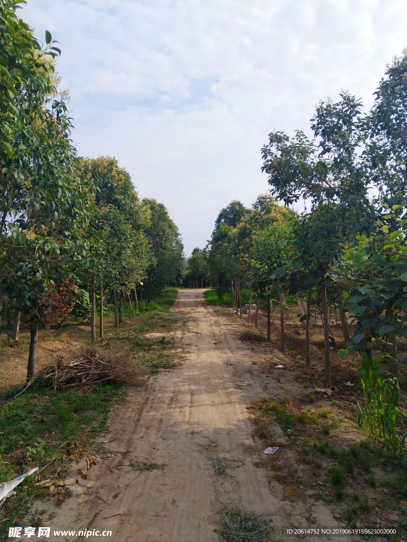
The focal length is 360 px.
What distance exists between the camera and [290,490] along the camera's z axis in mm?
4422

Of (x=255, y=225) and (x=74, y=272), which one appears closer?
(x=74, y=272)

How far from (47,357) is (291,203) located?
8.60 meters

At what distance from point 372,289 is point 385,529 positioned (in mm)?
2678

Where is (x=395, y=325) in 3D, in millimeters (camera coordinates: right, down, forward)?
(2294, 651, 4344)

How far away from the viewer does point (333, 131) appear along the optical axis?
846 cm

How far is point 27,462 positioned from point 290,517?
3.43 m

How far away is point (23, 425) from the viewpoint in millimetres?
5867

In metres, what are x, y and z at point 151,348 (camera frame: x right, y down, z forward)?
(-1.83, 2.73, 12.86)

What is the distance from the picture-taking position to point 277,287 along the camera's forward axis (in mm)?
6867

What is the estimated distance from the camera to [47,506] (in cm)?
406

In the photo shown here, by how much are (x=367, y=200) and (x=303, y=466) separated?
17.4ft

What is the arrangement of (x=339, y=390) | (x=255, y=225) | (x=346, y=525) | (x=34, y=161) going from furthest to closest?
(x=255, y=225)
(x=339, y=390)
(x=34, y=161)
(x=346, y=525)

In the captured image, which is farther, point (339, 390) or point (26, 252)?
point (339, 390)

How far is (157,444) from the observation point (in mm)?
5664

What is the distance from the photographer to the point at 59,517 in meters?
3.88

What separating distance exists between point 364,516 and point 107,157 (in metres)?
17.3

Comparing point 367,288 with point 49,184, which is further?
point 49,184

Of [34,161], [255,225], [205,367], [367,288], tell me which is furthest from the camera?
[255,225]

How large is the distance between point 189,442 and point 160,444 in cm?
46

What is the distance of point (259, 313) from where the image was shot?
24172 mm

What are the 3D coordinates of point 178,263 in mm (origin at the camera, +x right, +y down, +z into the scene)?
(-2282, -663, 33594)

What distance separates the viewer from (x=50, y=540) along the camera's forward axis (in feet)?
11.7
